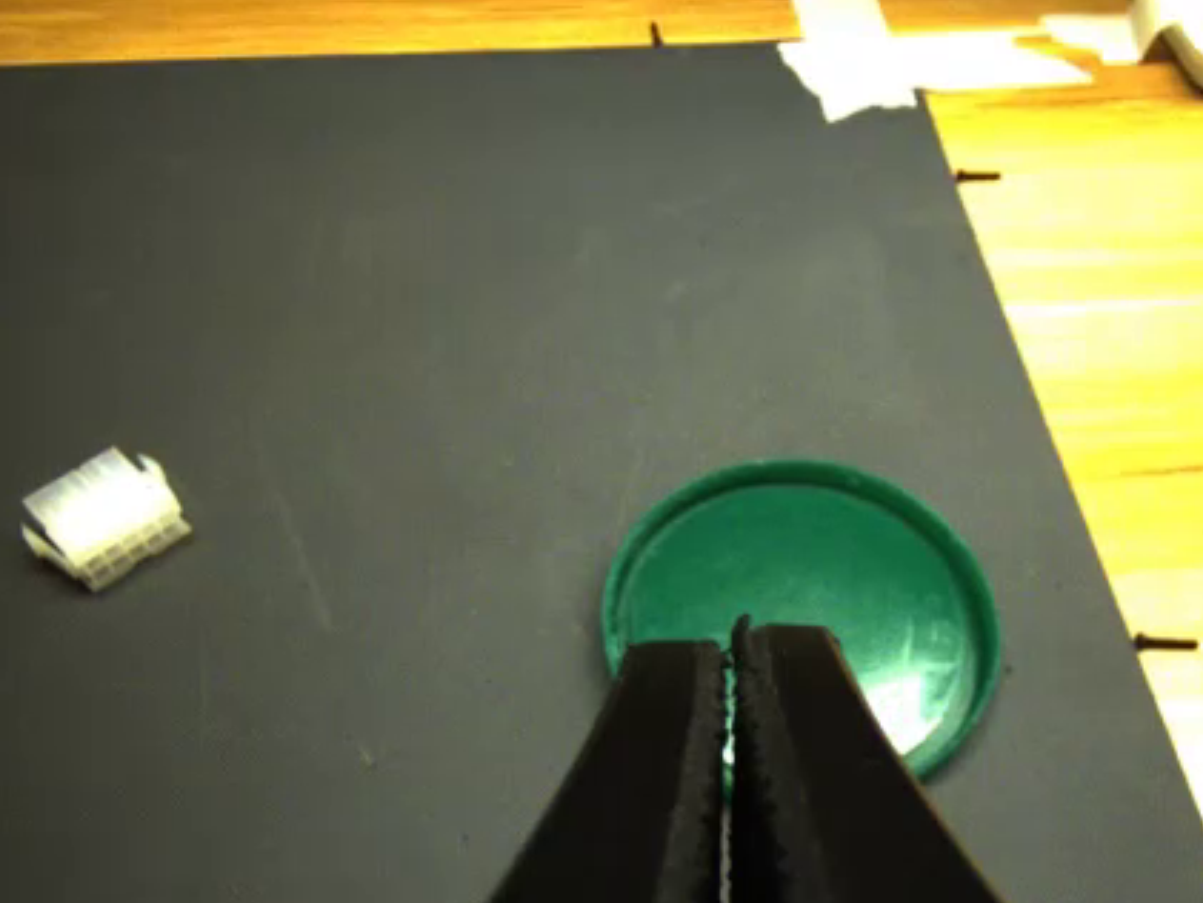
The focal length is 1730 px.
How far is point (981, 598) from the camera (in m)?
0.329
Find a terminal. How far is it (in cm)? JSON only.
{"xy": [104, 518], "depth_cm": 33.4}
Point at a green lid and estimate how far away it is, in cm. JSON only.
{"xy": [804, 584], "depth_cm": 33.5}
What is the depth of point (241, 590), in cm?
33.7
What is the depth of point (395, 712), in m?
0.319
